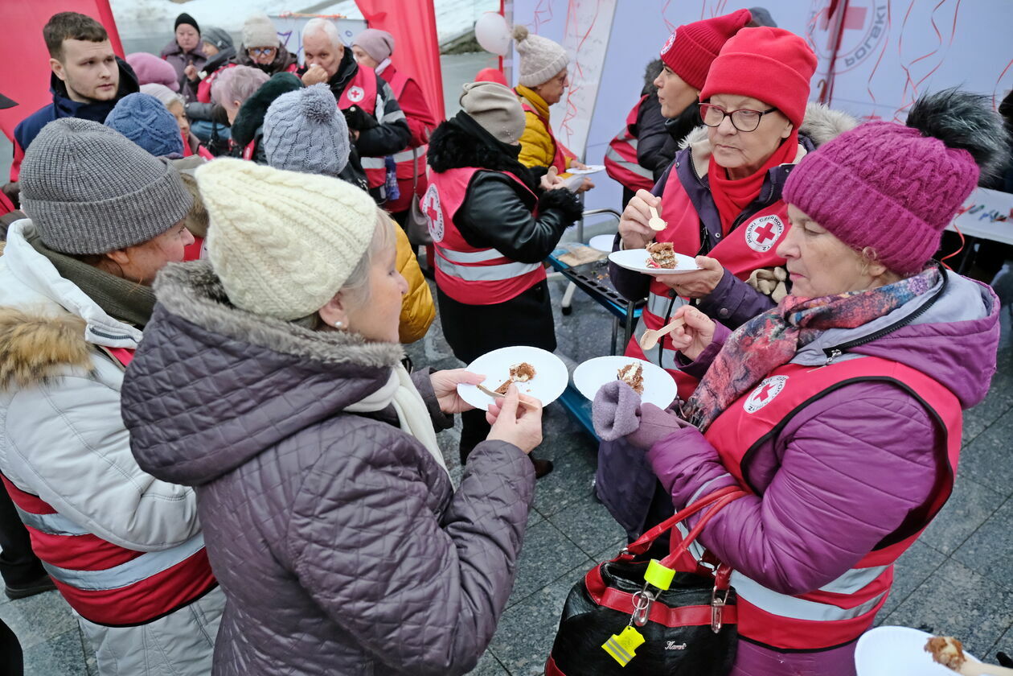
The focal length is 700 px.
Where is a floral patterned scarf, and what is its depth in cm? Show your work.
Location: (788, 339)
Edge pixels: (682, 407), (936, 268)
Apparent size = sqrt((936 - 682)**2 + (407 - 268)**2) = 290 px
Physical size ~ 40.7 cm
Depth = focal length * physical size / apparent size = 700 * 40.7 / 290 = 98.2 cm
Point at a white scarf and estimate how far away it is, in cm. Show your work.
Location: (404, 410)
Edge pixels: (383, 386), (449, 476)
Apparent size = sqrt((449 - 383)**2 + (476 - 386)**2) = 112 px
Physical size ~ 15.3 cm
Depth = focal length * physical size / apparent size = 700 * 15.3 / 112 = 95.6 cm
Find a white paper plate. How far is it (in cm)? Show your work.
Location: (501, 372)
Edge pixels: (457, 386), (565, 371)
Apparent size = sqrt((565 - 457)**2 + (386 - 371)**2) = 109 px
Physical size ~ 21.3 cm
Depth = focal length * physical size / apparent size = 700 * 21.3 / 109 = 136.8 cm
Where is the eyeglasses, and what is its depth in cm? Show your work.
Location: (736, 117)
Edge pixels: (700, 113), (775, 109)
Apparent size = sqrt((775 - 700)**2 + (113 - 109)**2) = 75 px
Physical size ~ 14.0 cm
Depth = focal length * physical size / apparent size = 700 * 14.0 / 75 = 130.7 cm
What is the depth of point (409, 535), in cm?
77.3
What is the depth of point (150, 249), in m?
1.129
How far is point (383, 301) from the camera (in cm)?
85.4
